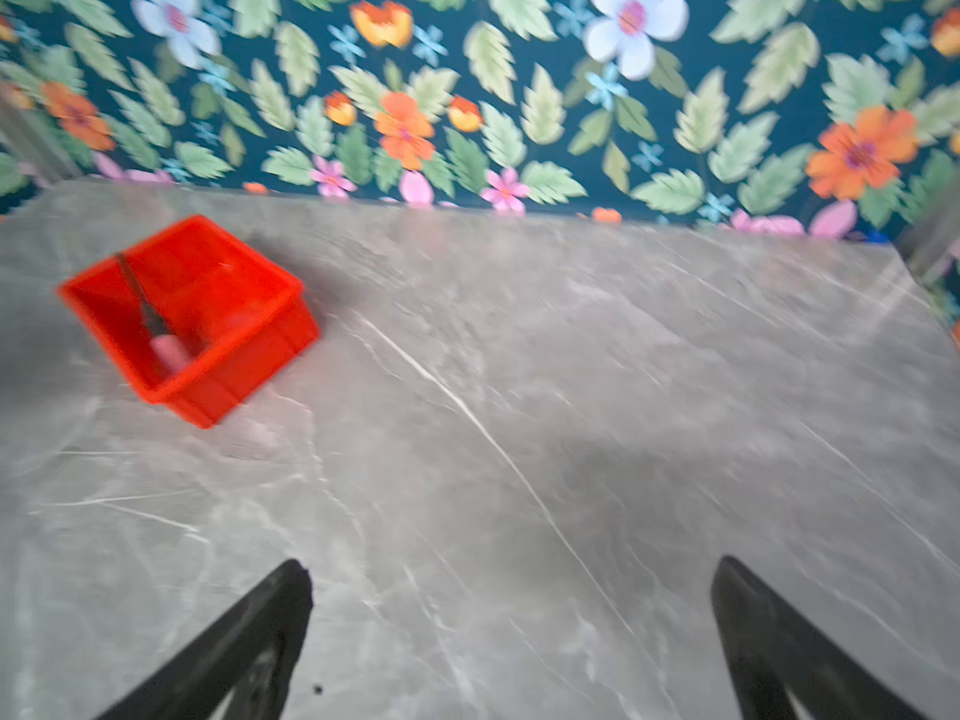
Say whether the arm needs to shift left or right to align with the red bin @ column 230, row 301.
A. left
B. right
Answer: A.
Along the approach vector, what's the offset from the TCP to the red bin @ column 230, row 301?
A. 33 cm
B. 19 cm
Answer: A.
